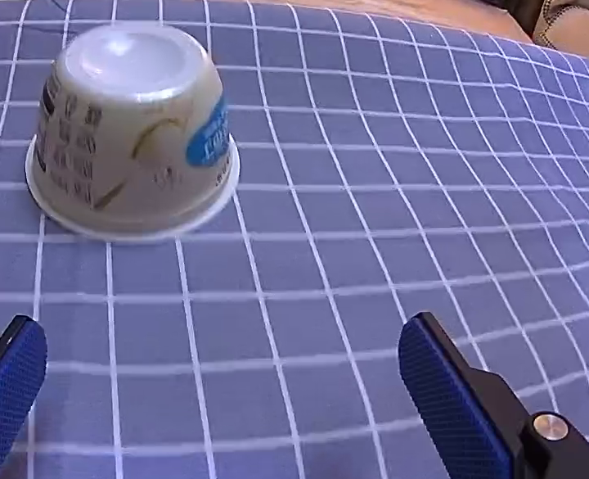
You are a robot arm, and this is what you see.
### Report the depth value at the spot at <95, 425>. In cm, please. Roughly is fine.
13 centimetres from the camera.

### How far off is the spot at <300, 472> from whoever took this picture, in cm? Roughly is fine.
14 centimetres from the camera.

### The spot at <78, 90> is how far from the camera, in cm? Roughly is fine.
The camera is 15 centimetres from the spot at <78, 90>.

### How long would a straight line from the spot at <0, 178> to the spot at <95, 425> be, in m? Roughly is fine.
The distance is about 0.11 metres.

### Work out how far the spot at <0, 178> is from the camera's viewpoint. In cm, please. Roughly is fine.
I'd say 18 centimetres.

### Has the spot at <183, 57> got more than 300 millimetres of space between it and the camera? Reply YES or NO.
NO

